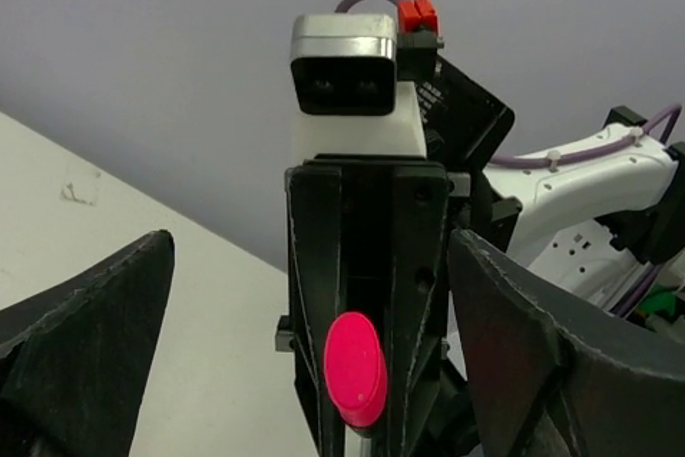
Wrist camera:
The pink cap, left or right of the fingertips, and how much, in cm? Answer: 1.0 cm to the right
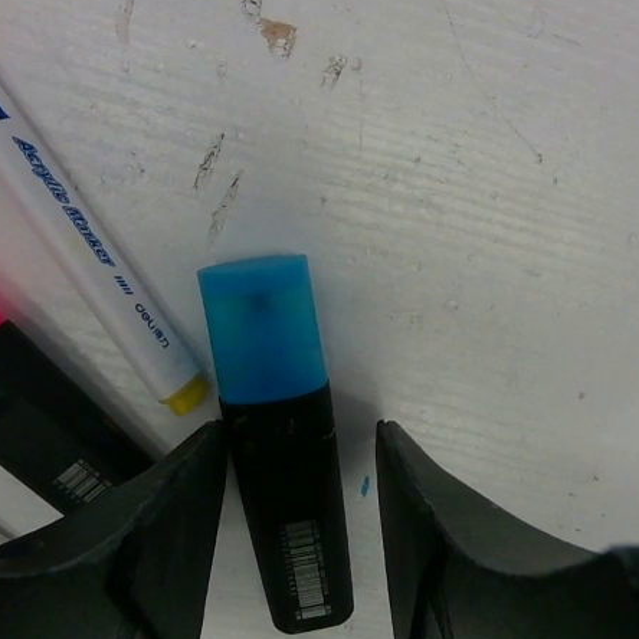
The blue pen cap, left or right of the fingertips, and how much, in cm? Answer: 1.0 cm to the left
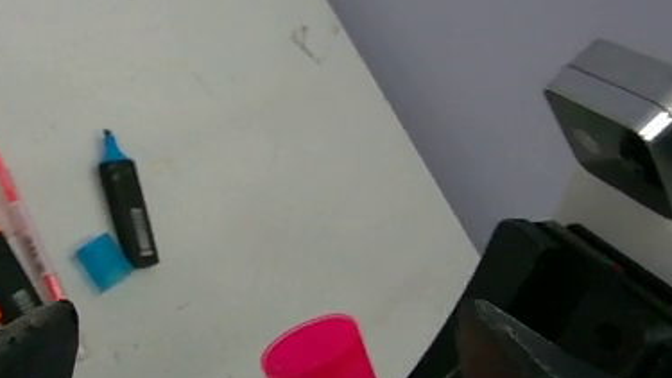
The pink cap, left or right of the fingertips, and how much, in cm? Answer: 0.9 cm to the right
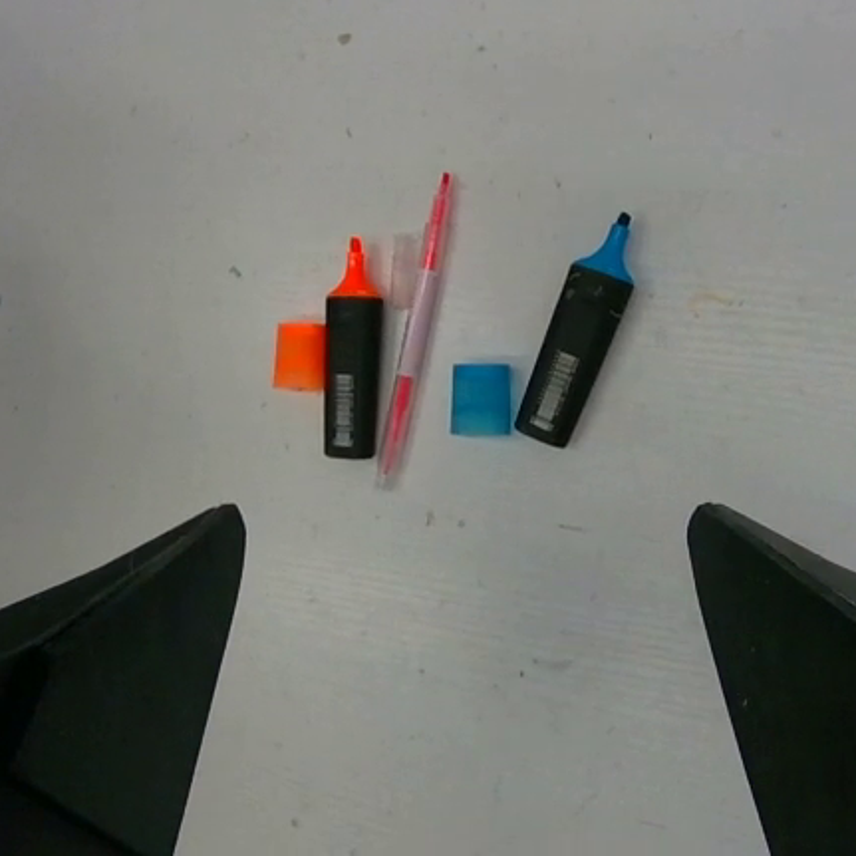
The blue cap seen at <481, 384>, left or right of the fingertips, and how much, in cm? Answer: 0.5 cm to the right
